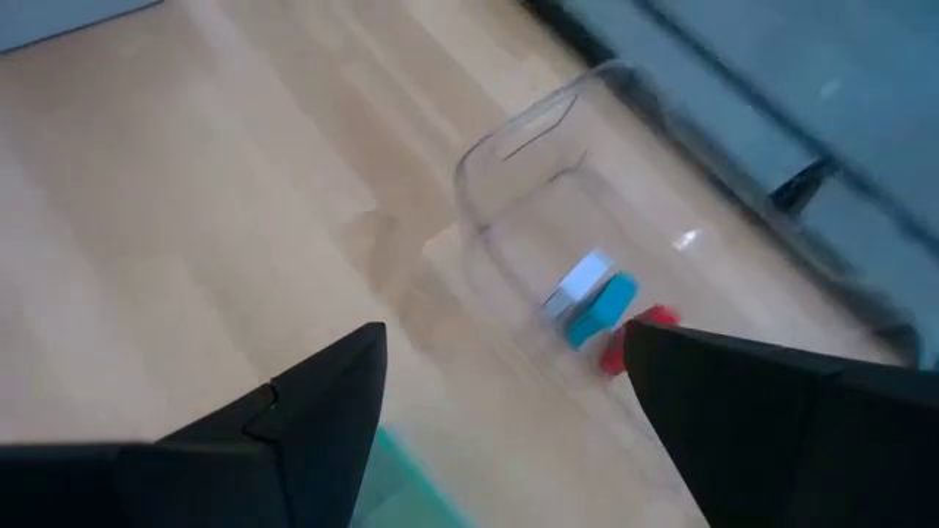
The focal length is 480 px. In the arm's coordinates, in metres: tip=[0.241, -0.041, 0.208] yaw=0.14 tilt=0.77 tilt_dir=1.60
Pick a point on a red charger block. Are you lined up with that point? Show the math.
Red charger block: pixel (611, 361)
Where the gripper would land, going straight down: (447, 426)
Offset right in the image ≈ 0.114 m
Offset up in the image ≈ 0.043 m
Image right, in the arm's axes = (cos(yaw), sin(yaw)) = (cos(0.14), sin(0.14)) = (0.990, 0.140)
Image up, in the arm's axes = (-sin(yaw), cos(yaw)) = (-0.140, 0.990)
Move = offset right * image right + offset up * image up = 0.114 * (0.990, 0.140) + 0.043 * (-0.140, 0.990) = (0.107, 0.059) m
Goal = tip + move = (0.241, -0.041) + (0.107, 0.059) = (0.348, 0.018) m
Distance to move = sqrt(0.107^2 + 0.059^2) = 0.122 m
Lined up (within 0.02 m)? 0.122 >= 0.02, so no
